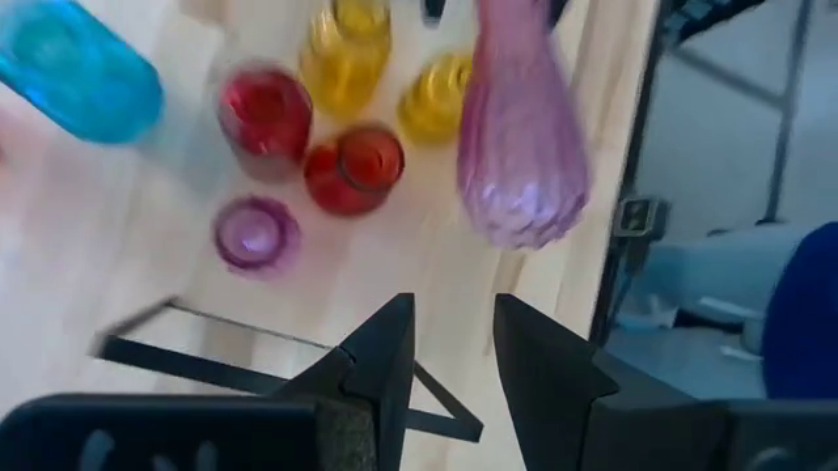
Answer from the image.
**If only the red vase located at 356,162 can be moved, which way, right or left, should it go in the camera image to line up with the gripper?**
right

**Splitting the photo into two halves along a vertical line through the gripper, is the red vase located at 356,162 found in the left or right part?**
left

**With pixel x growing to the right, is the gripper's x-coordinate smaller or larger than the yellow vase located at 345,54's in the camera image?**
larger

